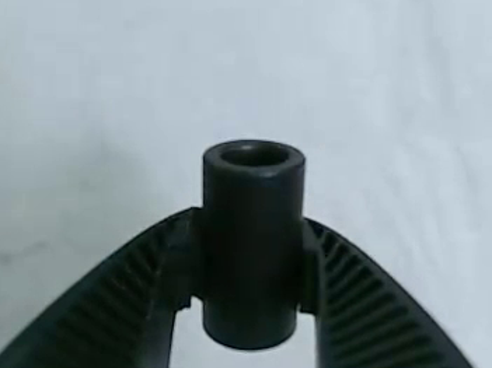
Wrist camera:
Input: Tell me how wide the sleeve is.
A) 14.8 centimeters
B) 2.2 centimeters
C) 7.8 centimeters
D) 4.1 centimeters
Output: B)
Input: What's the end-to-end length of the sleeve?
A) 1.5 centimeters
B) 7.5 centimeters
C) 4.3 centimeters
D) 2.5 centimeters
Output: C)
